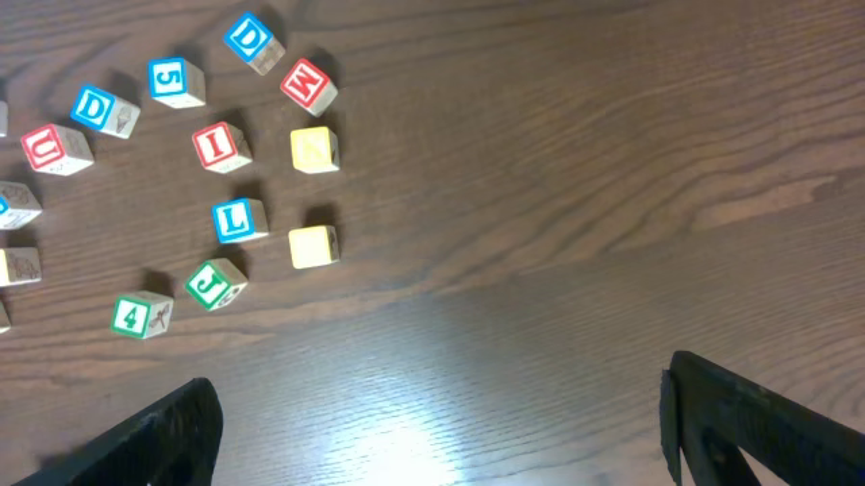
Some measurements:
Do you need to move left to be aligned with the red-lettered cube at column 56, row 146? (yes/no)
yes
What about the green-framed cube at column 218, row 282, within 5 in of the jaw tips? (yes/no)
no
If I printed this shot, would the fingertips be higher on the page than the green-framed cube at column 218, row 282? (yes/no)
no
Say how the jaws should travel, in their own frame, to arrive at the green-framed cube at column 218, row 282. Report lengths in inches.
left 6.7, down 4.1, forward 9.1
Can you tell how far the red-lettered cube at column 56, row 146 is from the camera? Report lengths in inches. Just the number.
13.9
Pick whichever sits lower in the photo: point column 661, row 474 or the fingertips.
point column 661, row 474
